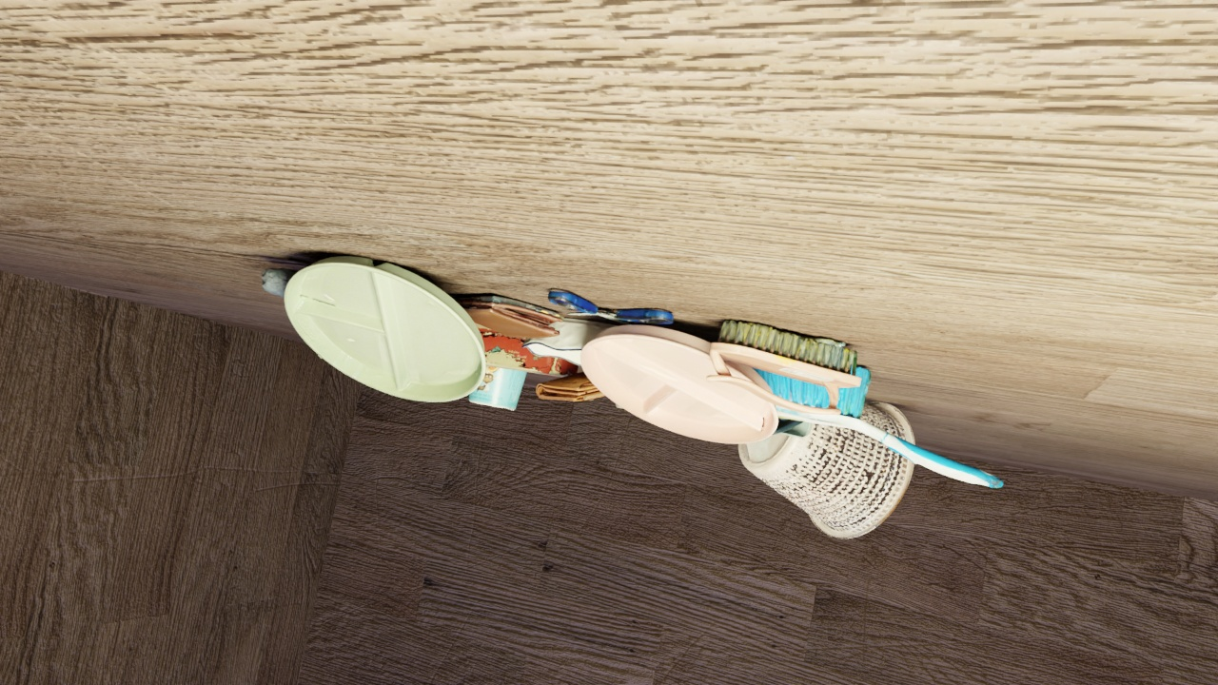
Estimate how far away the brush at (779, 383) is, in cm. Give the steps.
Opposite edges: (718, 341), (870, 378)
Physical size across the view ≈ 15.1 cm
Size in pixels = √((870 - 718)² + (378 - 341)²) = 156 px
Focal length ≈ 870 px
Distance = focal length · physical size / size in pixels = 870 · 15.1 / 156 = 84.2 cm
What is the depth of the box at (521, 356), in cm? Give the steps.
Opposite edges: (482, 338), (577, 370)
Physical size across the view ≈ 15.0 cm
Size in pixels = √((577 - 482)² + (370 - 338)²) = 100 px
Distance = focal length · physical size / size in pixels = 870 · 15.0 / 100 = 130.5 cm
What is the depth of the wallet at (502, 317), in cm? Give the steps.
Opposite edges: (454, 295), (559, 321)
Physical size across the view ≈ 12.7 cm
Size in pixels = √((559 - 454)² + (321 - 295)²) = 108 px
Distance = focal length · physical size / size in pixels = 870 · 12.7 / 108 = 102.3 cm
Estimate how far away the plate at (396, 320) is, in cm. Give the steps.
Opposite edges: (289, 278), (483, 376)
Physical size across the view ≈ 23.6 cm
Size in pixels = √((483 - 289)² + (376 - 278)²) = 217 px
Distance = focal length · physical size / size in pixels = 870 · 23.6 / 217 = 94.6 cm
